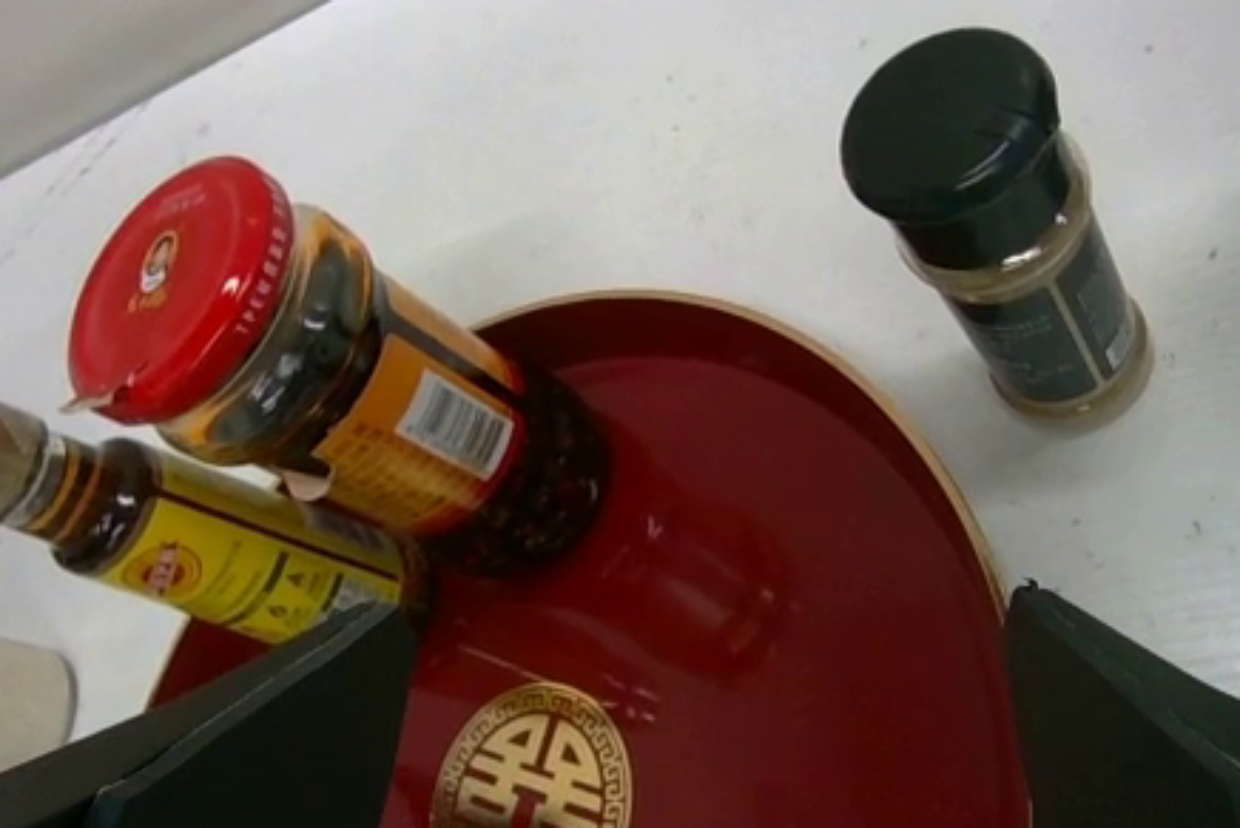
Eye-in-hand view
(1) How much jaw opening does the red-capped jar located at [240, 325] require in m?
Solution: 0.057 m
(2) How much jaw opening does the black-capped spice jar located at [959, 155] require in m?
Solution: 0.037 m
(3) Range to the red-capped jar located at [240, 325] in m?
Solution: 0.234 m
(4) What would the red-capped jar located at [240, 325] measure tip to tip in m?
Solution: 0.141 m
